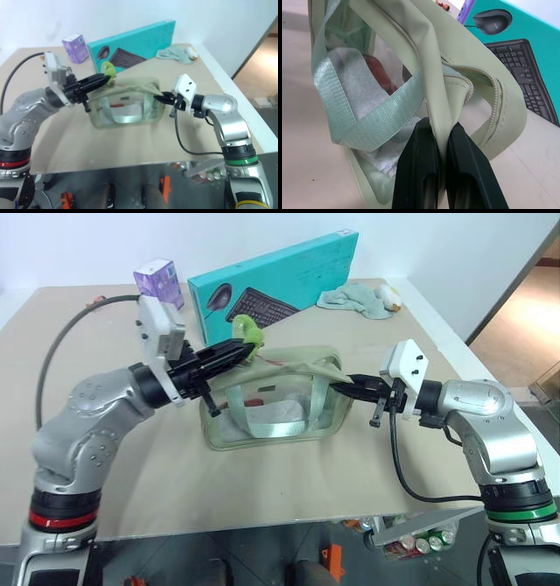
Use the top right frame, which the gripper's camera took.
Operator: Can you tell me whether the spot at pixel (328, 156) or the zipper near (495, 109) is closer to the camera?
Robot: zipper near (495, 109)
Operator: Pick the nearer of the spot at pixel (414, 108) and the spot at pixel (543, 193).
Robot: spot at pixel (414, 108)
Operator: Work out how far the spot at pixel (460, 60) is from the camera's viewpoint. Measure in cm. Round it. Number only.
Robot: 11
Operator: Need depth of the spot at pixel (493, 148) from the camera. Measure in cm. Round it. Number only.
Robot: 10
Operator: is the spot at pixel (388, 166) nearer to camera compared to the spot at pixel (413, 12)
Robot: no
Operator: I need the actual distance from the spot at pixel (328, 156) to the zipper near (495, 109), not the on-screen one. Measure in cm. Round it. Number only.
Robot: 18
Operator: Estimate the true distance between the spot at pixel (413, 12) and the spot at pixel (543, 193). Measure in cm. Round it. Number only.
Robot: 30
